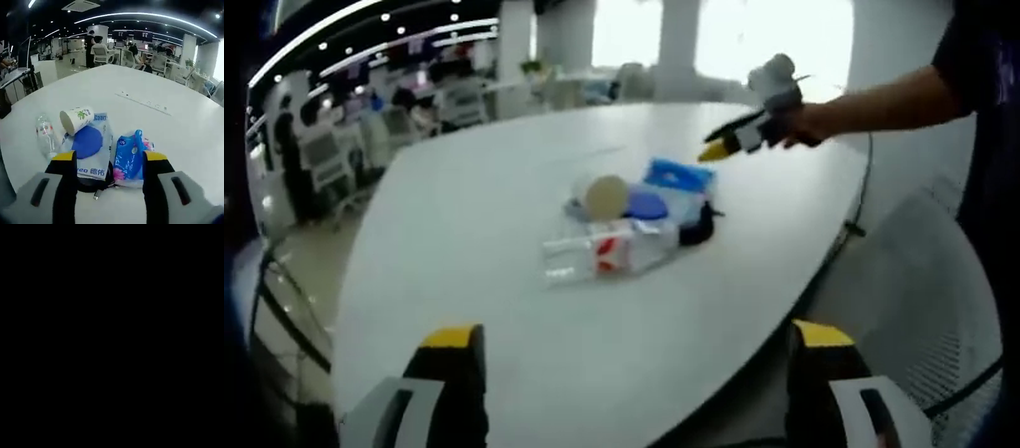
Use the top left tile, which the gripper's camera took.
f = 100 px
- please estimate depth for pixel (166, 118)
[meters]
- ~0.357 m
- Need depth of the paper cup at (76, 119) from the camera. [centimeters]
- ~23.1 cm
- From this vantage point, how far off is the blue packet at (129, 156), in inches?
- ~8.3 in
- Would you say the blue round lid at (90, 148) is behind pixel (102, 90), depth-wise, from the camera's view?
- No
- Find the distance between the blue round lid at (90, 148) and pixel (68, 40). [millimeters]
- ~6231 mm
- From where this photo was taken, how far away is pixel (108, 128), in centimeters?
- ~27.6 cm
